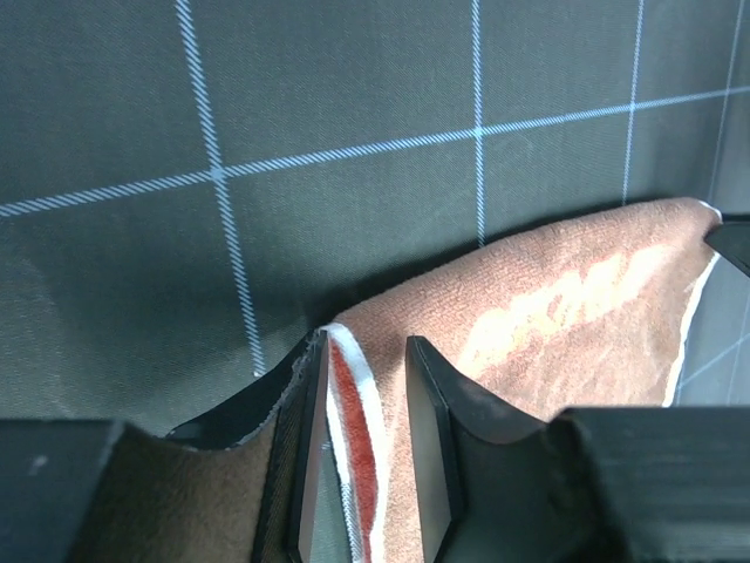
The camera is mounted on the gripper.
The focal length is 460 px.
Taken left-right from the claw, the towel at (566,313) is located 9.8 cm right.
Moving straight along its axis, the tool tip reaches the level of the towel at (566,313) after 5.1 cm.
